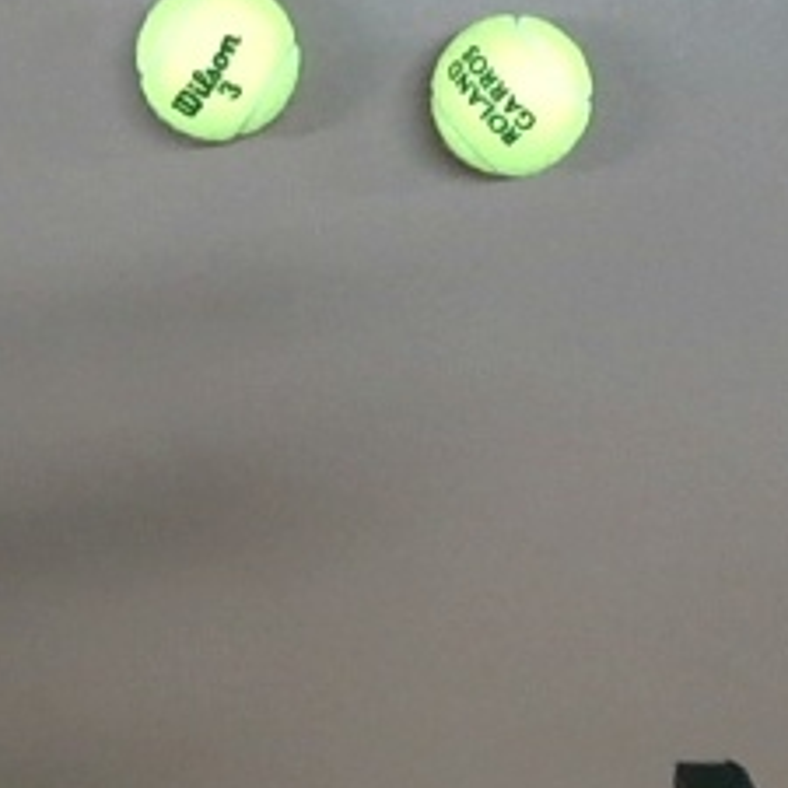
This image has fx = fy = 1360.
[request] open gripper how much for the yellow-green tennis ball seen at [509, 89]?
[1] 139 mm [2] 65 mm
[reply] [2] 65 mm
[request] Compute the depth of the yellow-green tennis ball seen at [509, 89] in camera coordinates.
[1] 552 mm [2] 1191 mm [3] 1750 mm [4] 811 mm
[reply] [1] 552 mm
